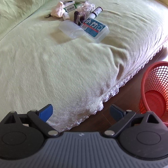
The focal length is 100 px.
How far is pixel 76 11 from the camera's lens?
0.840ft

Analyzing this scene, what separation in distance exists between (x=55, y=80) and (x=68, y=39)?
122 mm

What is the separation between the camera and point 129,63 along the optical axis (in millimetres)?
276

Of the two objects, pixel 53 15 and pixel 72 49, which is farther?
pixel 53 15

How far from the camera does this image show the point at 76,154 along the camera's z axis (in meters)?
0.04

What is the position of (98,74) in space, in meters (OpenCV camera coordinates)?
(0.035, -0.022, 0.226)

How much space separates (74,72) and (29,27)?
0.33 m

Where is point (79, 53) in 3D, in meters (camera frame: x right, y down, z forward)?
(-0.011, -0.073, 0.225)

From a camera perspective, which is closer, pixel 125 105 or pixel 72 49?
pixel 72 49

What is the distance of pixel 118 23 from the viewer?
25.0cm

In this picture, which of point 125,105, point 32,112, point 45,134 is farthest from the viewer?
point 125,105

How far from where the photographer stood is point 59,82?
207 mm

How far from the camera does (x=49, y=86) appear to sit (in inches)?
8.02

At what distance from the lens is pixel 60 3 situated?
0.972ft

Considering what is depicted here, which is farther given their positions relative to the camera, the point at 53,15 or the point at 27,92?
the point at 53,15

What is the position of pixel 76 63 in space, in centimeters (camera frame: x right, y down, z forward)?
(-1.8, -4.7, 21.8)

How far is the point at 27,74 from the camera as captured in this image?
0.700ft

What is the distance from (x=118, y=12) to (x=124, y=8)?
1.91 inches

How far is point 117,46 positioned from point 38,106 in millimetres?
247

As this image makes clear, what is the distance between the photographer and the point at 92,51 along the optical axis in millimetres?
228

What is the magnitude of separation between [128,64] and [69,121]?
267 mm

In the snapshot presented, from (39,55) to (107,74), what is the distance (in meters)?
0.19

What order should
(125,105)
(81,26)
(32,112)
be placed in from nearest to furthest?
(32,112) < (81,26) < (125,105)
